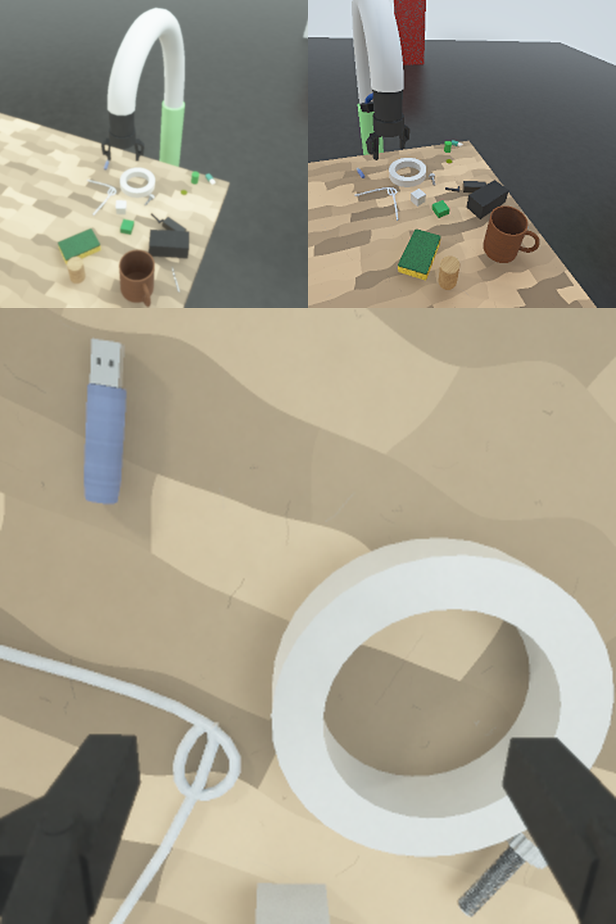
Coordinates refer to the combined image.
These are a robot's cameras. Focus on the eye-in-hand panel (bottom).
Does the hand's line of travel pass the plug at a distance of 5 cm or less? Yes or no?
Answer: No
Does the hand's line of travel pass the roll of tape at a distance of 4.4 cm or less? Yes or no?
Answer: No
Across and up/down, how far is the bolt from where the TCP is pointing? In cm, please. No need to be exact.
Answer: Right 8 cm, down 10 cm
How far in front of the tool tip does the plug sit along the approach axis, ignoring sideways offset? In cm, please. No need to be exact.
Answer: 8 cm
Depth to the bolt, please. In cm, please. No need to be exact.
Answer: 22 cm
